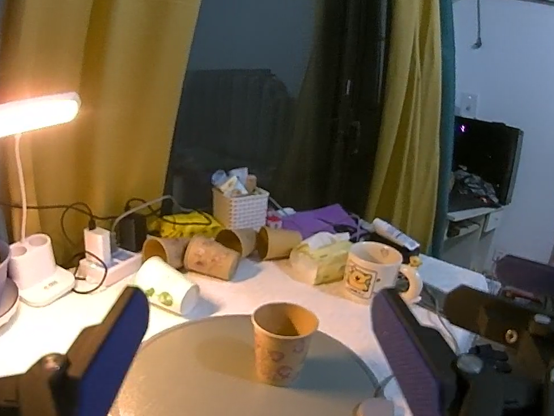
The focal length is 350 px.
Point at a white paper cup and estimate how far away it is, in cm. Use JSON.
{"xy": [166, 287], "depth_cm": 48.1}
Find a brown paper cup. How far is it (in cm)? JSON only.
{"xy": [282, 326], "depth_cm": 40.3}
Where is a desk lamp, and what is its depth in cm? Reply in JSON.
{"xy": [40, 280], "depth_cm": 47.7}
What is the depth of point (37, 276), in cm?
47.1
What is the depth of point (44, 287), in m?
0.470
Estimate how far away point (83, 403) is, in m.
0.067
